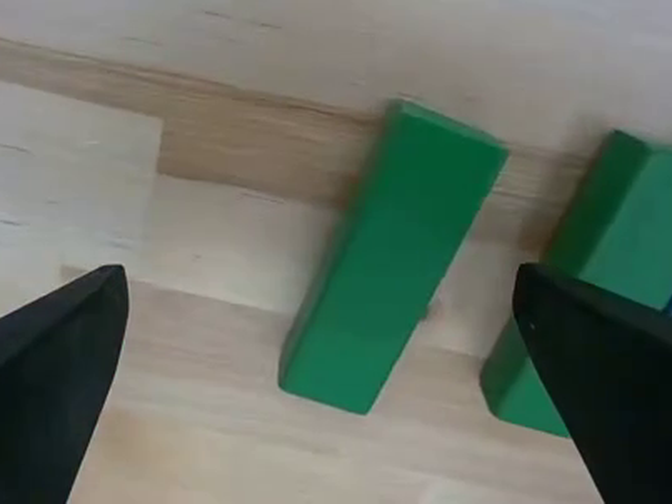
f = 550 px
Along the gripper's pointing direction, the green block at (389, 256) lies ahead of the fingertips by 1.4 centimetres.
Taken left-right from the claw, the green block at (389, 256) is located 1.3 centimetres to the right.
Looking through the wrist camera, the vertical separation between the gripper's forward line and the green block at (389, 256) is 0.1 centimetres up.
